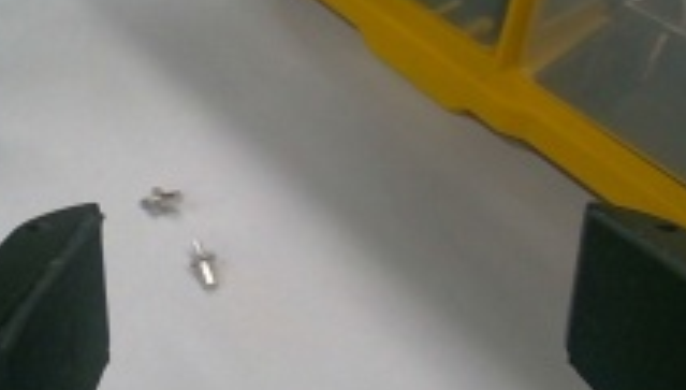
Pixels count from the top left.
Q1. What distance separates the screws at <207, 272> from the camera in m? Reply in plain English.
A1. From where the picture was taken, the screws at <207, 272> is about 0.233 m away.

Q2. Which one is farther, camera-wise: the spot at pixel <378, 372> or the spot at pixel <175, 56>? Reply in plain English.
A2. Of the spot at pixel <378, 372> and the spot at pixel <175, 56>, the camera is farther from the spot at pixel <175, 56>.

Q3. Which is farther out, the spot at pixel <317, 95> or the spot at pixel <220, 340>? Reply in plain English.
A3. Looking at the spot at pixel <317, 95> and the spot at pixel <220, 340>, the one further back is the spot at pixel <317, 95>.

